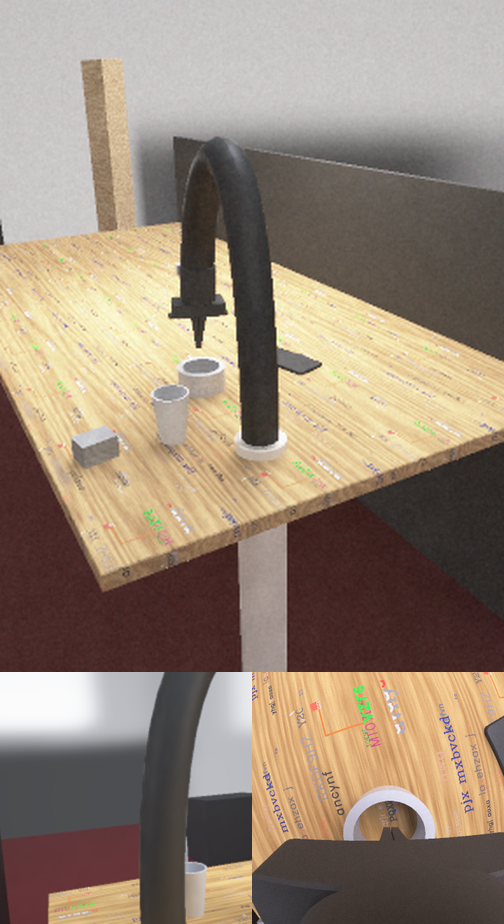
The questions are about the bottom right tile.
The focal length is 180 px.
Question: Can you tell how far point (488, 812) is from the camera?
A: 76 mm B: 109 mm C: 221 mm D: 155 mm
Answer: C

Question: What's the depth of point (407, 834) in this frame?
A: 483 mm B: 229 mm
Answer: B

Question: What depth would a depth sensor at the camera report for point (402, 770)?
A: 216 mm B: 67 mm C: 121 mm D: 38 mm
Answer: A

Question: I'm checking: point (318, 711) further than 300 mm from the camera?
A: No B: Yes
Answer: A

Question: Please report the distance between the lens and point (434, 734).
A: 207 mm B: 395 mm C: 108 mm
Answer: A

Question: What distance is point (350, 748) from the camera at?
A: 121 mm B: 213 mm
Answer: B

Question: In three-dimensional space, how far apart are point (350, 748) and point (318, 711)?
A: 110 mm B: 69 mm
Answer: B

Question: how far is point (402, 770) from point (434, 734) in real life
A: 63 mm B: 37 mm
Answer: A

